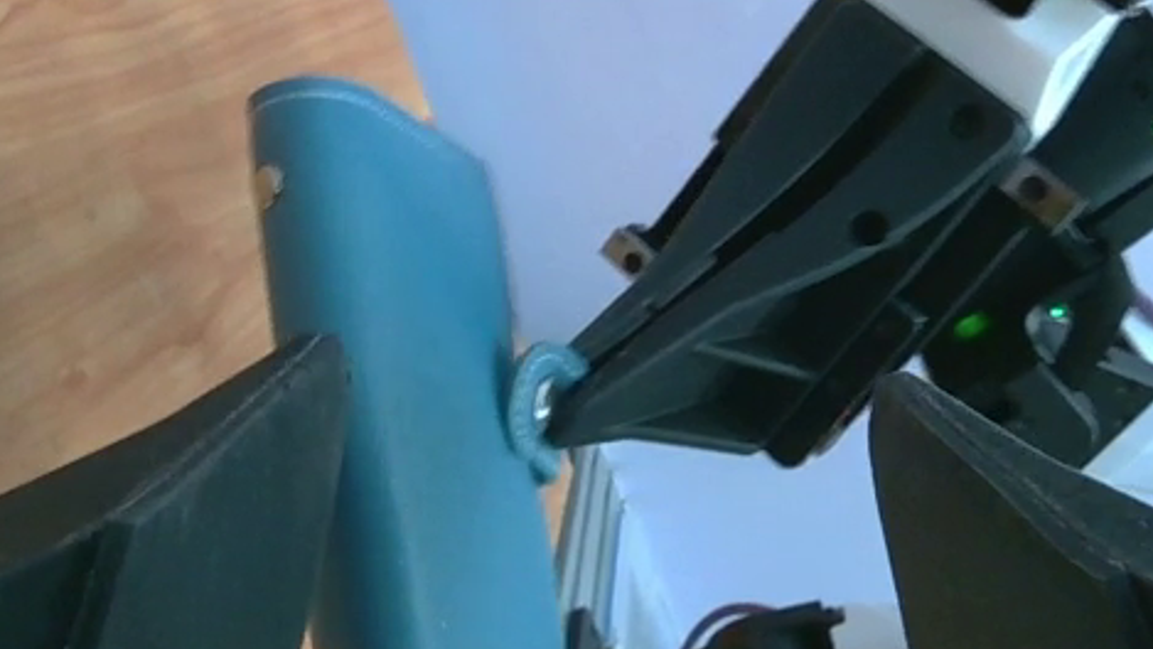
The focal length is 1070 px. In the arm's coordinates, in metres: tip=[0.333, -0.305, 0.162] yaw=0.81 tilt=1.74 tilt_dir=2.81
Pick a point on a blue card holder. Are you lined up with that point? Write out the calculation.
Blue card holder: pixel (436, 620)
Spot straight below the gripper: (397, 454)
Error right in the picture ≈ 0.021 m
Error up in the picture ≈ -0.012 m
Picture right, in the arm's axes = (cos(yaw), sin(yaw)) = (cos(0.81), sin(0.81)) = (0.689, 0.724)
Picture up, in the arm's axes = (-sin(yaw), cos(yaw)) = (-0.724, 0.689)
Move = error right × picture right + error up × picture up = 0.021 × (0.689, 0.724) + (-0.012) × (-0.724, 0.689) = (0.023, 0.007) m
New position = tip + move = (0.333, -0.305) + (0.023, 0.007) = (0.356, -0.298) m
Length of the move = √(0.023² + 0.007²) = 0.024 m
Lined up (within 0.02 m)? 0.024 ≥ 0.02, so no
